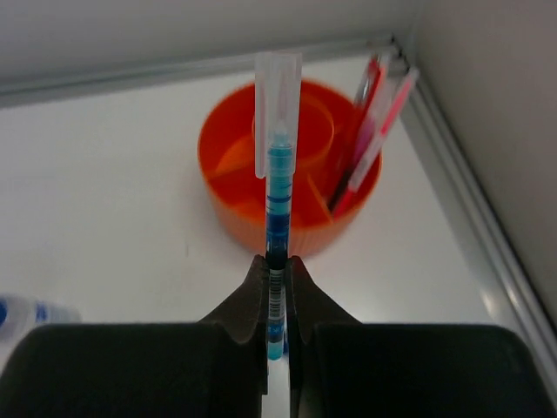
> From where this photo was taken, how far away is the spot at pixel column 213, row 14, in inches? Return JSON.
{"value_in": 16.4}
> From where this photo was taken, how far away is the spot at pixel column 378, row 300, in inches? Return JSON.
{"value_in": 12.7}
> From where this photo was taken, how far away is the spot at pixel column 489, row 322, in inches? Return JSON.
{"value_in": 12.7}
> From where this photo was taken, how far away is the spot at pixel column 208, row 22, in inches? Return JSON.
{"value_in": 16.7}
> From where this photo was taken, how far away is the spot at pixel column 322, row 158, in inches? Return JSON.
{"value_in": 9.9}
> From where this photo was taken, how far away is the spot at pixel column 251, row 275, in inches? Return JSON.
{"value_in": 4.7}
